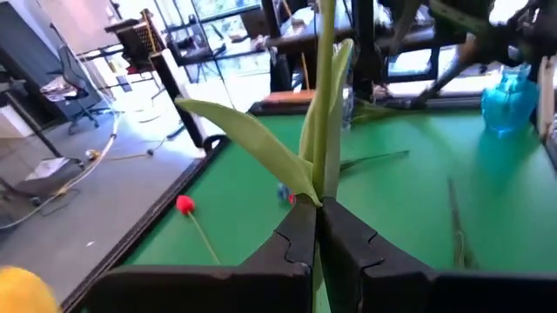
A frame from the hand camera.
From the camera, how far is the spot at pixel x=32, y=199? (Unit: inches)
97.9 in
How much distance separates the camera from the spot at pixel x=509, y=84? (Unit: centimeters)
55.4 cm
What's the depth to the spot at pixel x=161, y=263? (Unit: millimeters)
519 mm
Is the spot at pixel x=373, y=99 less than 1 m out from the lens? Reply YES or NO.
YES
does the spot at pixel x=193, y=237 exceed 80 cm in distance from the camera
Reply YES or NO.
NO
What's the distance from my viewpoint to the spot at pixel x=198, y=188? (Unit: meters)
0.683 m
